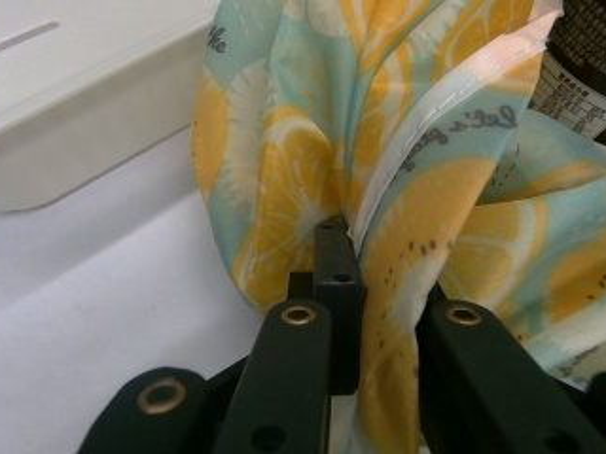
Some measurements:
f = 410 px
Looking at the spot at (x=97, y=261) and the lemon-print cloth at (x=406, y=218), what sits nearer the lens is the lemon-print cloth at (x=406, y=218).
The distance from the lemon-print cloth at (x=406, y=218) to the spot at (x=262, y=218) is 35mm.
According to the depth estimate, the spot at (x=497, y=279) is 100mm from the camera.
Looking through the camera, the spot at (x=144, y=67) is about 108mm away.
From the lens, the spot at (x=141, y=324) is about 114mm away.
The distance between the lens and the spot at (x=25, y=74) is 145mm.
